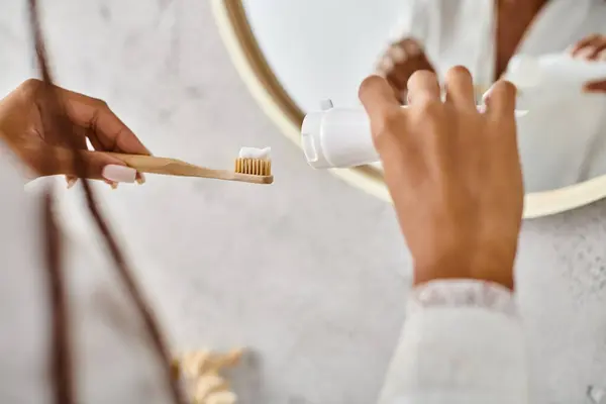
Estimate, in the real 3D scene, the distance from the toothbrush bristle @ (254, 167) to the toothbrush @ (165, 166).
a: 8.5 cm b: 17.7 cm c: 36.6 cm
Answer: a
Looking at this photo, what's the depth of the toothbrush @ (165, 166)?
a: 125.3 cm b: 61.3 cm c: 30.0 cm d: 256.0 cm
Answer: b
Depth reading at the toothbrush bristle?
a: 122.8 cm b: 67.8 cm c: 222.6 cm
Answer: b
